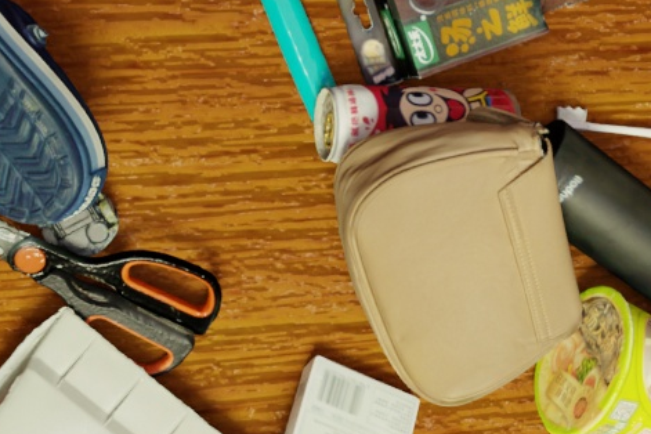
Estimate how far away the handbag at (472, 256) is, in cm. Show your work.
Endpoints: (418, 125), (482, 398)
Real size ≈ 18.7 cm
Size in pixels = sqrt((482 - 418)^2 + (398 - 125)^2) = 280 px
Focal length ≈ 1270 px
Distance from the camera = focal length * real size / size in pixels = 1270 * 18.7 / 280 = 84.8 cm
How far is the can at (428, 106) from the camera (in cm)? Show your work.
Endpoints: (316, 144), (510, 93)
Real size ≈ 13.6 cm
Size in pixels = sqrt((510 - 316)^2 + (144 - 93)^2) = 201 px
Distance from the camera = focal length * real size / size in pixels = 1270 * 13.6 / 201 = 85.9 cm
